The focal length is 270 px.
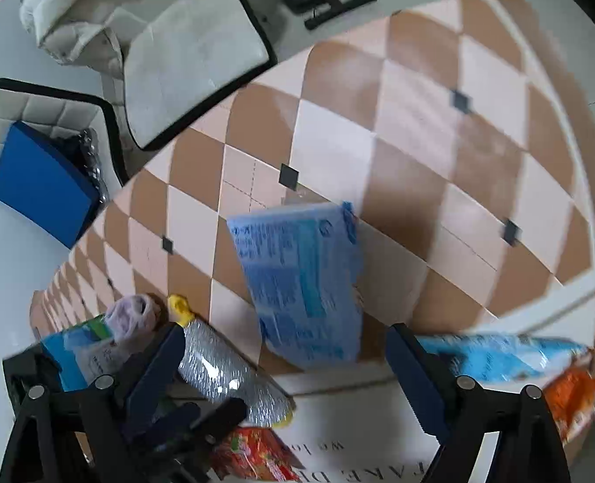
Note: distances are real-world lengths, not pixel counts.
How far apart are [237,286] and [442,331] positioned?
14.5cm

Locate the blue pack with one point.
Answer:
(304, 282)

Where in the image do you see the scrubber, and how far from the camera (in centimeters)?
[229, 374], 18.9 centimeters

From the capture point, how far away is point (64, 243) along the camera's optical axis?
686 millimetres

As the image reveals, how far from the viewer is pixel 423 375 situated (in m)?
0.076

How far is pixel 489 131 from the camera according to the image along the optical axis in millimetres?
117

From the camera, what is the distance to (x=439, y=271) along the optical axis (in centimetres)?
14.4

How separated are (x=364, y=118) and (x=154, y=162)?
16.3cm

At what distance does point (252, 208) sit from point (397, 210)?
9.0 cm

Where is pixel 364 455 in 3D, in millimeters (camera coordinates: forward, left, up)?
(191, -67, -203)

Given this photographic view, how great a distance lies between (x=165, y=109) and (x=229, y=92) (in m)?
0.167

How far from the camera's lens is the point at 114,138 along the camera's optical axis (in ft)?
2.074

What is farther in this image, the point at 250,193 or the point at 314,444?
the point at 314,444

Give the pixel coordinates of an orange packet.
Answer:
(576, 396)

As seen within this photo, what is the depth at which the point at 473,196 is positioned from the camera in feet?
0.425

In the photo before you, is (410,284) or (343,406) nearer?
(410,284)

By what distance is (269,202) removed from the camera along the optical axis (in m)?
0.168

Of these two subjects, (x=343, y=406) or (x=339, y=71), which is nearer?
(x=339, y=71)

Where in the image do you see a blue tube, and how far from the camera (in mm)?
(502, 357), 132 mm

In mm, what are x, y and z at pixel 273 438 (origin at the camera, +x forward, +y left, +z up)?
(215, 22, -195)

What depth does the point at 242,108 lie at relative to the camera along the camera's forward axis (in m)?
0.159
